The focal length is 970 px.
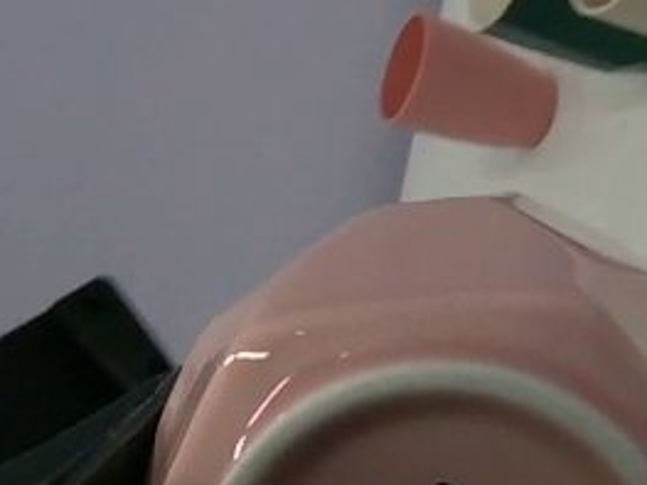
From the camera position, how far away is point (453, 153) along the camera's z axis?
2.632ft

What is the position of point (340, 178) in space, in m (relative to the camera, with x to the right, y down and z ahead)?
(0.018, -0.061, 0.929)

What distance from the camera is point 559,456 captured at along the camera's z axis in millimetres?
91

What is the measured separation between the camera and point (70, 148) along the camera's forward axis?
86.0cm

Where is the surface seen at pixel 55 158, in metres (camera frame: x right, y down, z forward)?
(-0.222, -0.070, 0.857)

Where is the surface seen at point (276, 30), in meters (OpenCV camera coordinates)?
(-0.041, -0.195, 0.913)

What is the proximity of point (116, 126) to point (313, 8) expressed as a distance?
213mm

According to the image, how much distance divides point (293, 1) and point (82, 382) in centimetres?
66.0

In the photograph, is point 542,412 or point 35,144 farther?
point 35,144

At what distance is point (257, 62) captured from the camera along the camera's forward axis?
2.980 ft

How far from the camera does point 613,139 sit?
0.566 meters

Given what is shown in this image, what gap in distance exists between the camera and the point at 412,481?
0.313 feet

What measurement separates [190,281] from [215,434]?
0.795 m

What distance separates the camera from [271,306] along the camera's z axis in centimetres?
10.8

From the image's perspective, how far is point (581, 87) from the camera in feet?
2.030

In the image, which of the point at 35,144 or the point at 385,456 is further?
the point at 35,144

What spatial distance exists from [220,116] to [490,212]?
2.577ft

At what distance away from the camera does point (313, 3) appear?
3.032ft

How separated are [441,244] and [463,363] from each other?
0.027 m

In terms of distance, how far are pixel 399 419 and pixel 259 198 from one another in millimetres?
816
